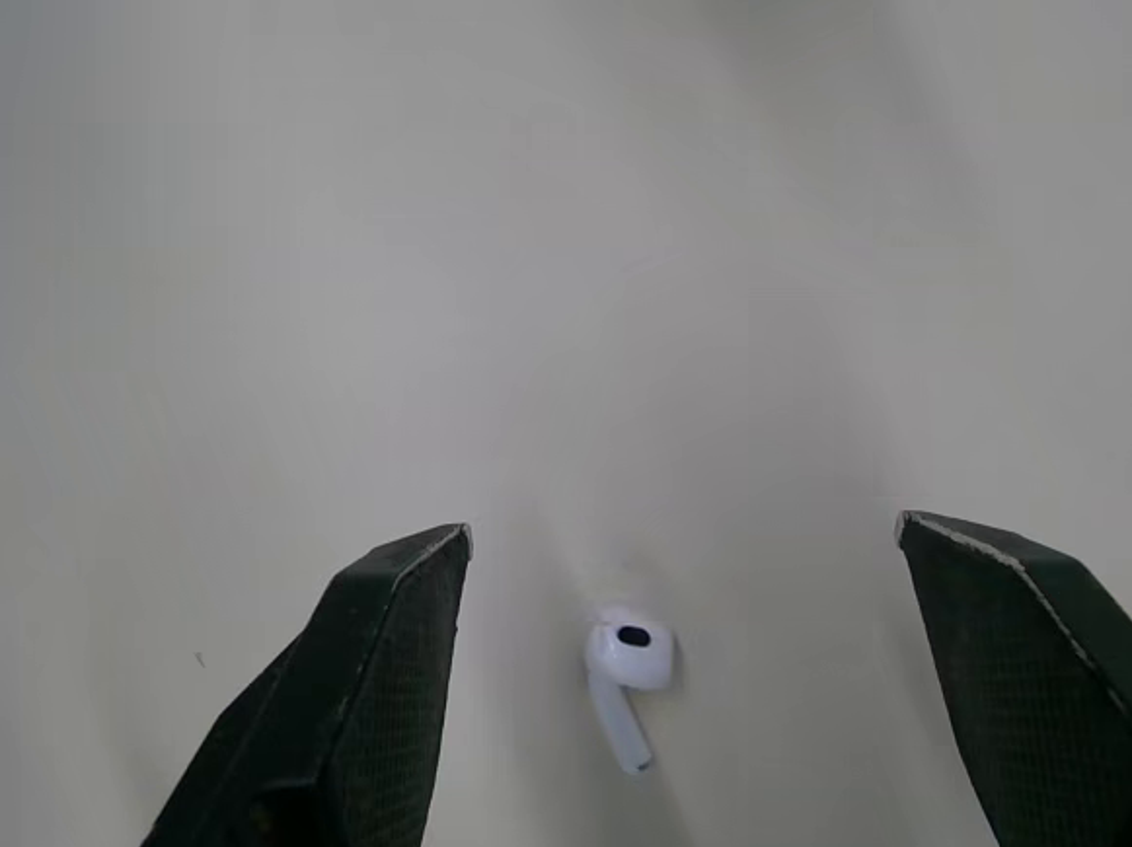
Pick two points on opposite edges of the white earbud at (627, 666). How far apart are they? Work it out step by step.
Actual span ≈ 2.6 cm
Endpoints: (610, 742), (640, 613)
Span in pixels = √((640 - 610)² + (742 - 613)²) = 132 px
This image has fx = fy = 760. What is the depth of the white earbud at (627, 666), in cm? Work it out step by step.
Depth = focal length · actual span / span in pixels = 760 · 2.6 / 132 = 15.0 cm
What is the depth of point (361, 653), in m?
0.067
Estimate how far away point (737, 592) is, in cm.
15.3
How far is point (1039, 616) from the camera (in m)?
0.070
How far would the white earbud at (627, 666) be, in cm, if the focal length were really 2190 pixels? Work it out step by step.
Depth = focal length · actual span / span in pixels = 2190 · 2.6 / 132 = 43.1 cm
